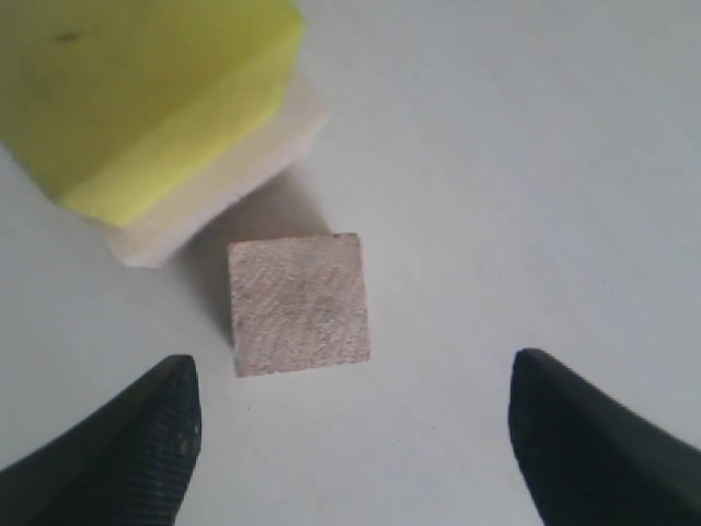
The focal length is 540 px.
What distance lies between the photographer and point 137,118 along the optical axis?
0.104 metres

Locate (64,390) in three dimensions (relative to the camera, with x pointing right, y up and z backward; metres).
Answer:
(-0.117, -0.061, -0.225)

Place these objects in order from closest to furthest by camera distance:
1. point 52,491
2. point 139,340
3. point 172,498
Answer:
point 52,491 < point 172,498 < point 139,340

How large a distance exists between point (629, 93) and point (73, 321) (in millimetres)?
292

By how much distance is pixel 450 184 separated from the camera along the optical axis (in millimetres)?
264

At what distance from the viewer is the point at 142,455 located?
0.091 meters

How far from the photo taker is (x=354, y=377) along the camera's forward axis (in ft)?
0.813

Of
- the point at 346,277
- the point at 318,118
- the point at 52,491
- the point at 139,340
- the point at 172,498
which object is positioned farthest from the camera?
the point at 139,340

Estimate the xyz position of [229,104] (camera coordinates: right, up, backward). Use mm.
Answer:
(-27, 31, -123)

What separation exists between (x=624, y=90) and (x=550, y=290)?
4.53 inches

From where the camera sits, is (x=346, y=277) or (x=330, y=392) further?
(x=330, y=392)

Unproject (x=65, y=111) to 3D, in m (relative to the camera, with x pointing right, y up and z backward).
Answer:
(-0.053, 0.024, -0.102)

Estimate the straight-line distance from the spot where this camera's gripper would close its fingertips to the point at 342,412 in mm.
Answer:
133

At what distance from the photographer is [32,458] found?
0.256 ft

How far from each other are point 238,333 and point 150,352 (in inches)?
2.48

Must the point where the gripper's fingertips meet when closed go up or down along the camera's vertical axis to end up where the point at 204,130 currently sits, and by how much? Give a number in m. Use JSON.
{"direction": "up", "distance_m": 0.060}

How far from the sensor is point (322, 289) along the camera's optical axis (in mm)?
198

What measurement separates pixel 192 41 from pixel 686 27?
11.78 inches

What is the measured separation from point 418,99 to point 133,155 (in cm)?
18.2

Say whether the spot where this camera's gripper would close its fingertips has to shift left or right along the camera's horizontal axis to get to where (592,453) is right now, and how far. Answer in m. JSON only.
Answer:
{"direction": "right", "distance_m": 0.036}

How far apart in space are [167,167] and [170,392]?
0.056m

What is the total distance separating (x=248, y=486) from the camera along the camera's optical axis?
23.5cm

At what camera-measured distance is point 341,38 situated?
25.9cm

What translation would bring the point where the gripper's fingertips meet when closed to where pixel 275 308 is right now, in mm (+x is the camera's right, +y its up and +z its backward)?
(-28, 10, -74)

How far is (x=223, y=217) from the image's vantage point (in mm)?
240

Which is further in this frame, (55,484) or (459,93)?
(459,93)

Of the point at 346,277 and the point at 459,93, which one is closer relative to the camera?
the point at 346,277
